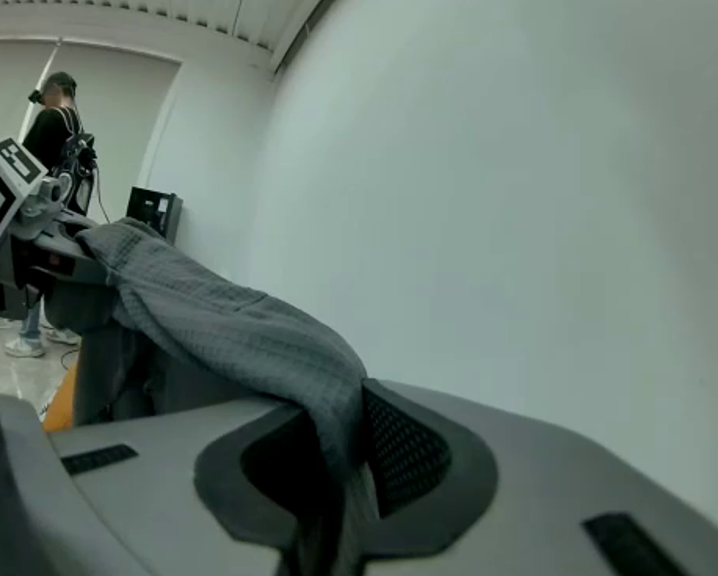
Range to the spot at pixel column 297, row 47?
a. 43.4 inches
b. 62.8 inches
b.
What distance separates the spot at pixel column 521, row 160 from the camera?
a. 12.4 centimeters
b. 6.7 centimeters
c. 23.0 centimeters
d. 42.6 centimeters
c.
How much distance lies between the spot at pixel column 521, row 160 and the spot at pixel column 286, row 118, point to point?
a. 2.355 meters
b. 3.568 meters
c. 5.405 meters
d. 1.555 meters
d.
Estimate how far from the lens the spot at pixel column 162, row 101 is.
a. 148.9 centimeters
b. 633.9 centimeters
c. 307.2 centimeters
a.
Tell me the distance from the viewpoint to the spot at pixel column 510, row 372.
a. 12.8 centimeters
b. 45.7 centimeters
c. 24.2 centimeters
c.
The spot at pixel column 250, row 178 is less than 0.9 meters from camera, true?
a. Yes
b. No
b.
